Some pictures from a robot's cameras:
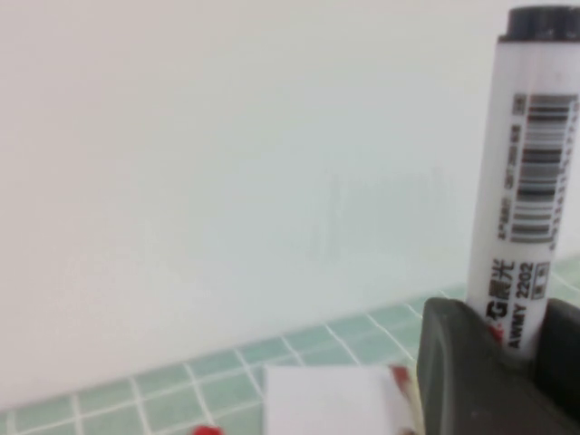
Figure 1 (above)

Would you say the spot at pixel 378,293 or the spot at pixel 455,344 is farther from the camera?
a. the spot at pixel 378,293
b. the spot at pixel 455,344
a. the spot at pixel 378,293
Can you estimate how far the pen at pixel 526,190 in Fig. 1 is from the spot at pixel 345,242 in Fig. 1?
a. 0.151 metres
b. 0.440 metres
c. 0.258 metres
b. 0.440 metres
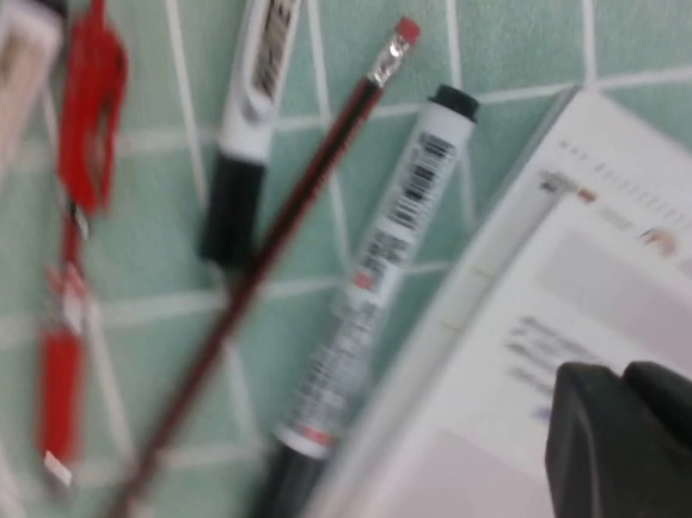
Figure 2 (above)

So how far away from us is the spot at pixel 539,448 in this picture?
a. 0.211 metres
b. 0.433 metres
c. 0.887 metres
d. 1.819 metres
a. 0.211 metres
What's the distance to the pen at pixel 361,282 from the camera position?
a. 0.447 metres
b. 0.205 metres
b. 0.205 metres
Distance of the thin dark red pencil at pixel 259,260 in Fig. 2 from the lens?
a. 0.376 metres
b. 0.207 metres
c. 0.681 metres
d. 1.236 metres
b. 0.207 metres
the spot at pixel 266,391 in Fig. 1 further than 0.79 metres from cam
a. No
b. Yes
a. No
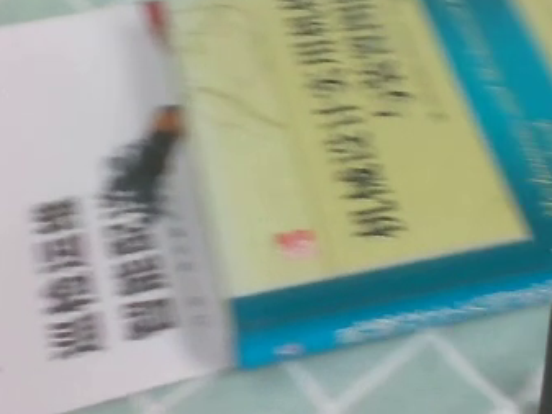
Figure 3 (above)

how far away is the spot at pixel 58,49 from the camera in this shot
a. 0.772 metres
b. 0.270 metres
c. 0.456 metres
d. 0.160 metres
c. 0.456 metres
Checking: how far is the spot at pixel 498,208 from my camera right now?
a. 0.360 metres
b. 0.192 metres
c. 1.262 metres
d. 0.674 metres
a. 0.360 metres
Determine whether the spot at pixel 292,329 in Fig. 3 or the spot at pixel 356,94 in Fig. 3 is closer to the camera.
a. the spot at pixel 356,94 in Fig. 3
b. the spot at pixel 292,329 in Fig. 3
b. the spot at pixel 292,329 in Fig. 3
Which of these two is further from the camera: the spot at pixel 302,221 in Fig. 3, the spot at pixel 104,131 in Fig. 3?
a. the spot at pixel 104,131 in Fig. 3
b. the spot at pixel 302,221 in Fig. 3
a. the spot at pixel 104,131 in Fig. 3
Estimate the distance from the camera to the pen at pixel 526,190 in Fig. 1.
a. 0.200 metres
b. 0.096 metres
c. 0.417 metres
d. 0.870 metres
b. 0.096 metres
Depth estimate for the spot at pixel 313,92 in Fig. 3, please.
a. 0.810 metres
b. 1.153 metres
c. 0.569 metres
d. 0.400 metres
d. 0.400 metres
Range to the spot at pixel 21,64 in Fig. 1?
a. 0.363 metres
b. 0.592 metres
a. 0.363 metres
